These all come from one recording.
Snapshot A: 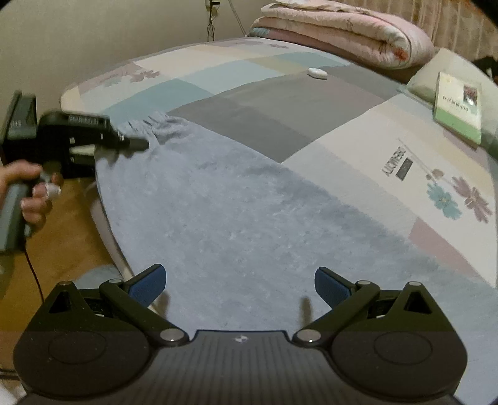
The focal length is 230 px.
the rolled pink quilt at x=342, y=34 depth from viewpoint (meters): 0.687
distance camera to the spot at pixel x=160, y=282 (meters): 0.121
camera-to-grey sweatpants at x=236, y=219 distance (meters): 0.218
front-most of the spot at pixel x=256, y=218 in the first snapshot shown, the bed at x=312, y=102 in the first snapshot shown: spot at pixel x=256, y=218 in the first snapshot shown
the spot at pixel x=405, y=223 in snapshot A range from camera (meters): 0.221
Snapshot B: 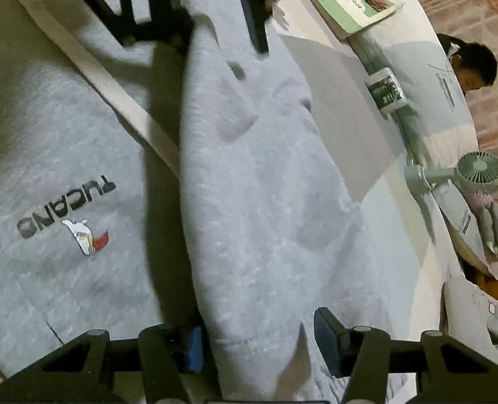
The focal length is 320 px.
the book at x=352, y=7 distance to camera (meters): 0.644
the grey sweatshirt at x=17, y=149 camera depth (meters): 0.111
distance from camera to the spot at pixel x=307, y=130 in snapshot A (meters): 0.326
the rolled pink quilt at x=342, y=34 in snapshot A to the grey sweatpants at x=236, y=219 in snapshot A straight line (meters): 0.992
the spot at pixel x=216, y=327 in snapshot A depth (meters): 0.156
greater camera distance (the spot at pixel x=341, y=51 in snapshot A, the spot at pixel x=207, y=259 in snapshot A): spot at pixel x=341, y=51 in snapshot A
